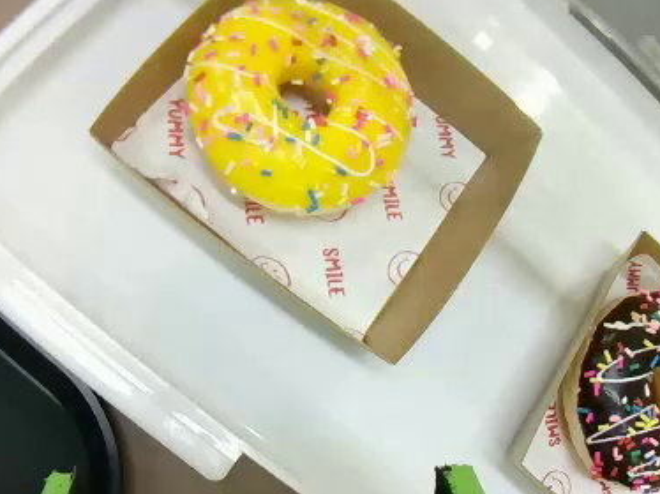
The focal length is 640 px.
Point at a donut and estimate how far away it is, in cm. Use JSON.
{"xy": [299, 163], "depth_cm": 23.2}
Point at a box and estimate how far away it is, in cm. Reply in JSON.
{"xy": [449, 83], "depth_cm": 27.3}
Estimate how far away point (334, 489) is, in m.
0.245
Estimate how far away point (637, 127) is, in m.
0.319
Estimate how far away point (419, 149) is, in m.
0.280
